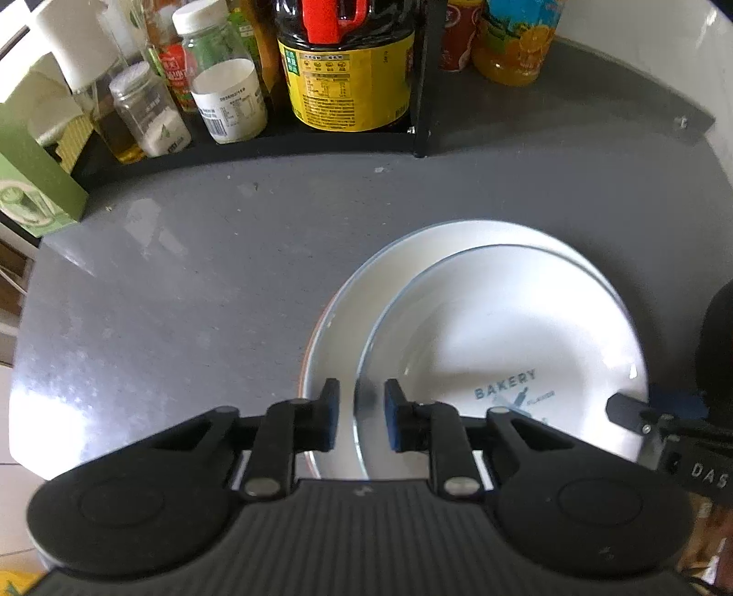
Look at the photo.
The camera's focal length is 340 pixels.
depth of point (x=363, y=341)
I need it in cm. 16.6 cm.
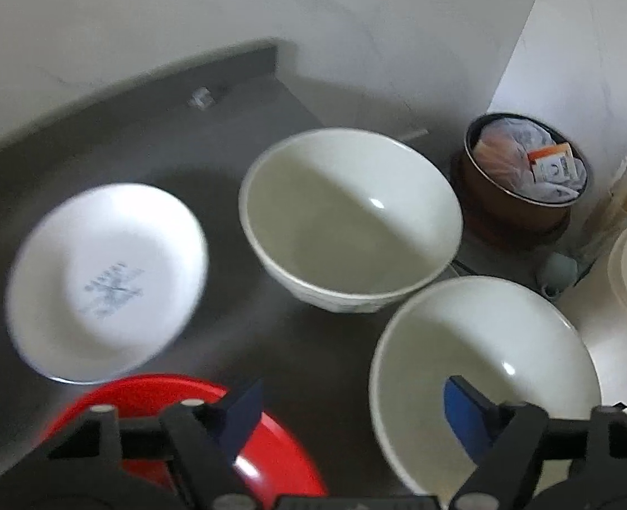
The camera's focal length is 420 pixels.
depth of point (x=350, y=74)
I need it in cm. 59.9 cm.
